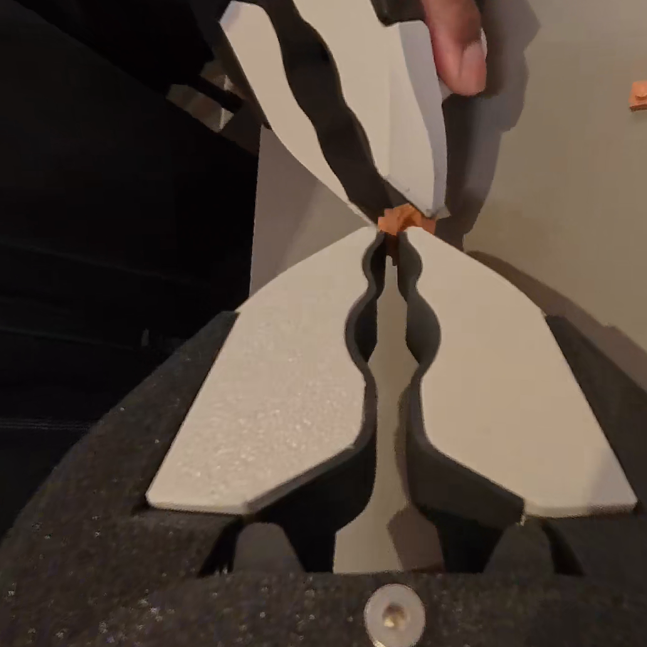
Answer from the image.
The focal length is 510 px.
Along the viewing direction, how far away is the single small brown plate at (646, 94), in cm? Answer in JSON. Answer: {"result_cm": 12.7}
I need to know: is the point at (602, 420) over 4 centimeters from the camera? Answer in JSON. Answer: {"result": true}
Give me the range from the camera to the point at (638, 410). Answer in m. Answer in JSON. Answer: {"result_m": 0.073}
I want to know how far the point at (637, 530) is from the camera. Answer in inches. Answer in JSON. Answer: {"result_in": 2.4}
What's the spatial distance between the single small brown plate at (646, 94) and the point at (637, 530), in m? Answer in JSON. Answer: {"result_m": 0.126}
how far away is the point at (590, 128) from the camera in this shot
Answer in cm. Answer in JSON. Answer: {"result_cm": 14.3}
